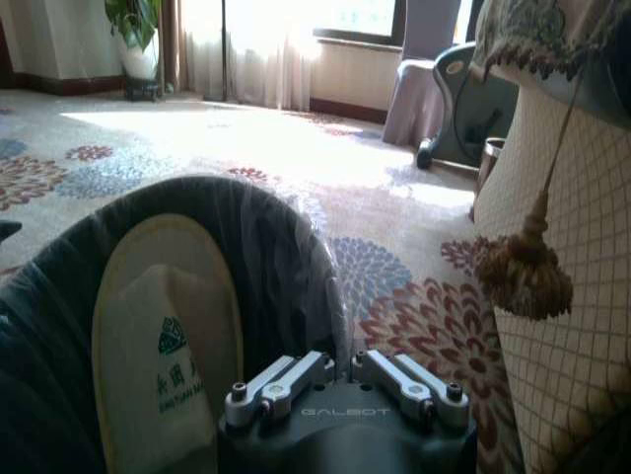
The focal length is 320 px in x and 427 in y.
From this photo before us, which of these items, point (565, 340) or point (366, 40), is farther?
point (366, 40)

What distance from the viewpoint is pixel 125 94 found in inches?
104.27

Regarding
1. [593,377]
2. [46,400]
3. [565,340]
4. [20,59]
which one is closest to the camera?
[46,400]

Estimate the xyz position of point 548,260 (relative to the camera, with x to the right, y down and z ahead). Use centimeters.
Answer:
(22.9, 1.2, 31.9)

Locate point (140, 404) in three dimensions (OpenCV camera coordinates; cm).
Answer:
(-11.1, 7.5, 19.9)

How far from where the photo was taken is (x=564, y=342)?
46.2 centimetres

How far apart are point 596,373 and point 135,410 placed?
493mm

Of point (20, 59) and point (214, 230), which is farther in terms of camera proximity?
point (20, 59)

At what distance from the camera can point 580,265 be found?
0.481 metres

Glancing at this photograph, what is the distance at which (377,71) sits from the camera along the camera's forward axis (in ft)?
9.045

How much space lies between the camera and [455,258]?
3.626 feet

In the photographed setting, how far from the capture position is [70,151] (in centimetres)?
156.8

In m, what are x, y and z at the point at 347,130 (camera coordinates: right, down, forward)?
(0.219, -0.644, 2.447)

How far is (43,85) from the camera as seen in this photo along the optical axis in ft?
8.260

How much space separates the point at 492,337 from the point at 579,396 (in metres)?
0.424

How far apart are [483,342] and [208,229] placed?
2.544ft

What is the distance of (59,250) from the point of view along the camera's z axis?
0.196 meters

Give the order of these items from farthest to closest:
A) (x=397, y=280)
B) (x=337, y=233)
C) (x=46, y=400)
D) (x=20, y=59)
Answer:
(x=20, y=59), (x=337, y=233), (x=397, y=280), (x=46, y=400)

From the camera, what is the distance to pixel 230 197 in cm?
22.5

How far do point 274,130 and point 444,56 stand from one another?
113.7 cm

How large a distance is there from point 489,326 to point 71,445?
34.95 inches

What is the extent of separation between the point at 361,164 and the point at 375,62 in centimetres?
126.3

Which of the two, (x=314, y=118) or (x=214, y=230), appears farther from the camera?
(x=314, y=118)
